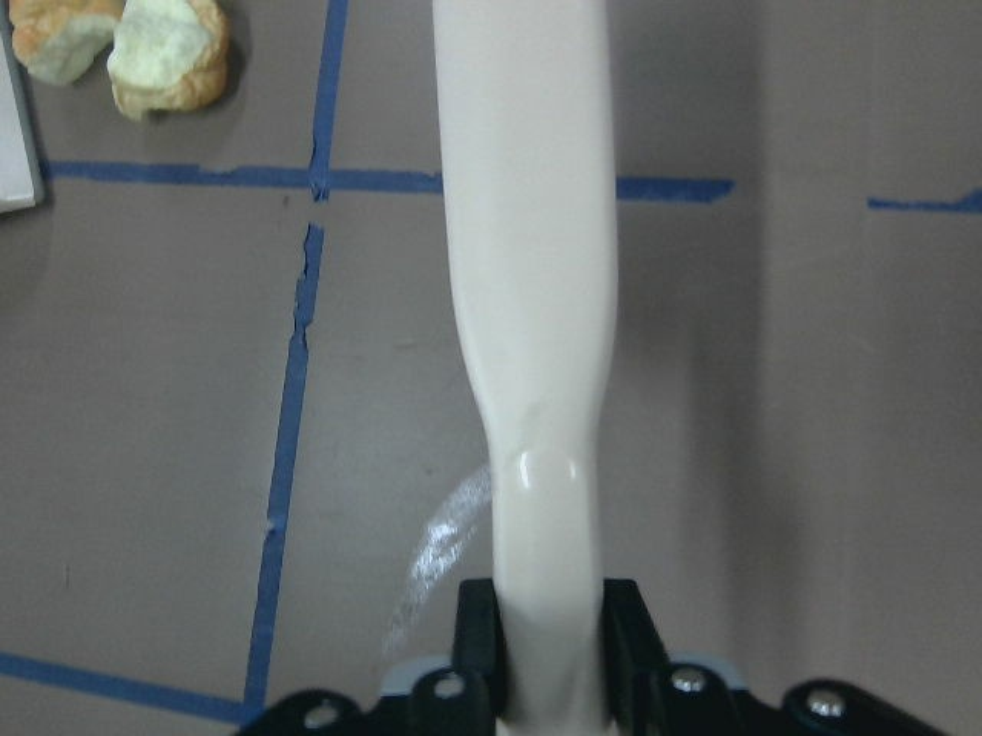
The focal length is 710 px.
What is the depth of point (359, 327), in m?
0.312
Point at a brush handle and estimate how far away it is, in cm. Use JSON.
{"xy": [523, 75], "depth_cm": 16.3}
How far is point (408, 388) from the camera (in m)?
0.306
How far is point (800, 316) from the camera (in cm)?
28.0
